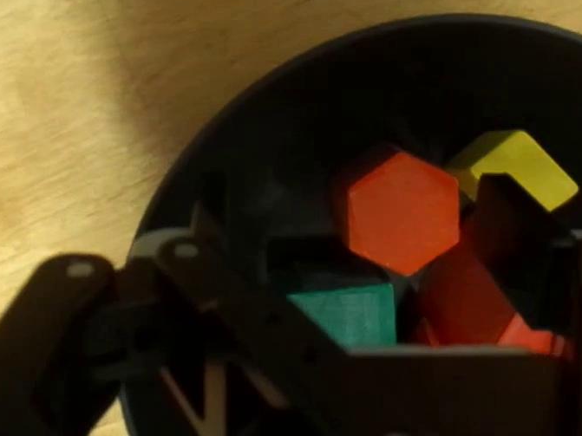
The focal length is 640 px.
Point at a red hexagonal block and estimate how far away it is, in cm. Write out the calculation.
Location: (402, 214)
Edge pixels: (346, 186), (458, 240)
Span in pixels = √((458 − 346)² + (240 − 186)²) = 124 px
True span ≈ 3.9 cm
Depth = focal length × true span / span in pixels = 640 × 3.9 / 124 = 20.1 cm
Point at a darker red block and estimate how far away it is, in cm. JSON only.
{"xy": [462, 300], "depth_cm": 20.8}
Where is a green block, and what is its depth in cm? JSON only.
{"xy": [352, 315], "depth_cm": 19.9}
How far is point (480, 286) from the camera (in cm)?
20.4
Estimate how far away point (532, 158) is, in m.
0.196
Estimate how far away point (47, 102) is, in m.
0.218
